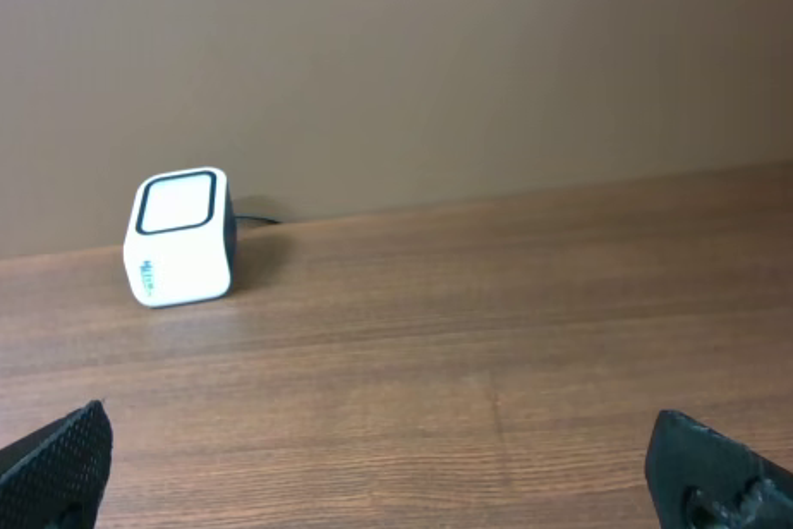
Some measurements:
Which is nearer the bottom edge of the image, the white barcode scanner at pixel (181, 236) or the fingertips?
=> the fingertips
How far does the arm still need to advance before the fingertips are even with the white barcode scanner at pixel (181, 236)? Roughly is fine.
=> approx. 37 cm
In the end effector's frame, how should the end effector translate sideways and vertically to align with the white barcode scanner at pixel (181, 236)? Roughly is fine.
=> left 18 cm and down 13 cm
